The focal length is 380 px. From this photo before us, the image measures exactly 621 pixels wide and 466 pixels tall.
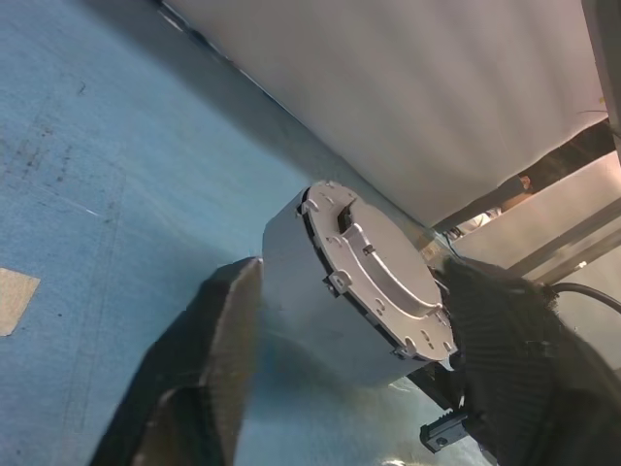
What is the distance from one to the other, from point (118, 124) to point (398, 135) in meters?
0.498

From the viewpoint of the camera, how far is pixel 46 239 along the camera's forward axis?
154mm

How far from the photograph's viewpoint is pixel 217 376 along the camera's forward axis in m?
0.066

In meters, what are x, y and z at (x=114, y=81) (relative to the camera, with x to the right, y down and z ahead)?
(-0.147, -0.115, 0.278)

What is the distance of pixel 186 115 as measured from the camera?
0.336 metres

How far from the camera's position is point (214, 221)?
26.2 cm

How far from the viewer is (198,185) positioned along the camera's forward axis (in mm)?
275

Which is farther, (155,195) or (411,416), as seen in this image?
(411,416)

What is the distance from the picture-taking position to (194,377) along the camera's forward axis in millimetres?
62

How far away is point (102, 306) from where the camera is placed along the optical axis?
0.508 feet

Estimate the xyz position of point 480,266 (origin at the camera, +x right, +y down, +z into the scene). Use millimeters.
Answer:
(40, 7, 91)

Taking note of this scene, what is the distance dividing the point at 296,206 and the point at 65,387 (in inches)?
4.29

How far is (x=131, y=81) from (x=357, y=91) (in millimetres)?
363

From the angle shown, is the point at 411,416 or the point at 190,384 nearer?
the point at 190,384

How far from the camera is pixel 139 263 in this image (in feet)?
0.606

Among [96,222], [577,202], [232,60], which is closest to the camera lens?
[96,222]

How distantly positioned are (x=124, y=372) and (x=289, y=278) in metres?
0.073
